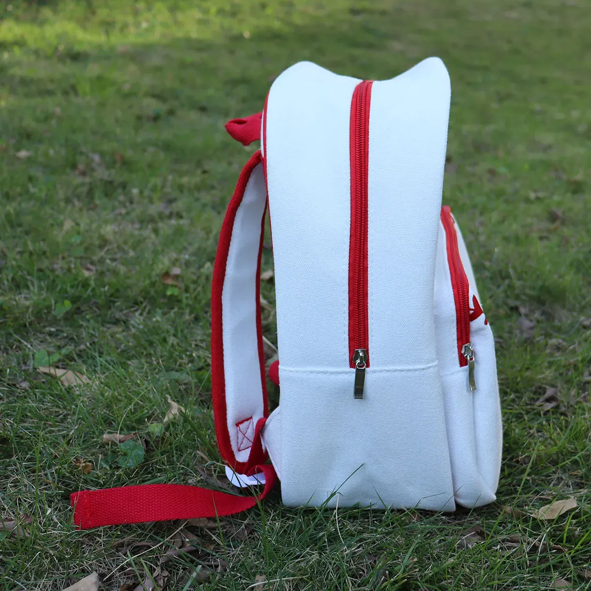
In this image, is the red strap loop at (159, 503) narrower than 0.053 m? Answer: yes
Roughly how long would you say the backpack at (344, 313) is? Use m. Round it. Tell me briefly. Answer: I'd put the backpack at (344, 313) at 0.30 m.
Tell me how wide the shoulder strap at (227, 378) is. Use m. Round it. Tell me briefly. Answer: Maybe 0.04 m.
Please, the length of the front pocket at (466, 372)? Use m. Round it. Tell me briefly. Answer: 0.22 m.
